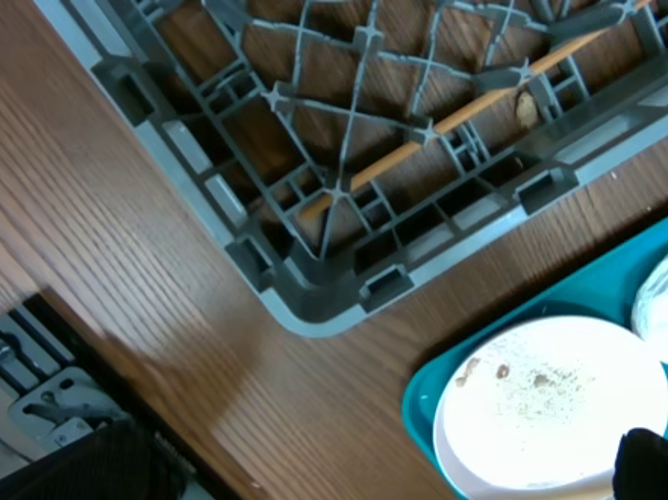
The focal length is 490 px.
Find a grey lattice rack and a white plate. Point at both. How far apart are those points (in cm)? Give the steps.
Grey lattice rack: at (323, 282), depth ~ 30.2 cm
White plate: at (511, 456), depth ~ 40.7 cm
Gap across the image ~ 20.4 cm
Depth gap = 40.7 - 30.2 = 10.5 cm
Straight-line distance = sqrt(gap across the image**2 + depth gap**2) = sqrt(20.4**2 + 10.5**2) = 22.9 cm
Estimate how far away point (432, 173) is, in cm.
32.6
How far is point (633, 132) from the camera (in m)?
0.238
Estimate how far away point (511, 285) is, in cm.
36.7
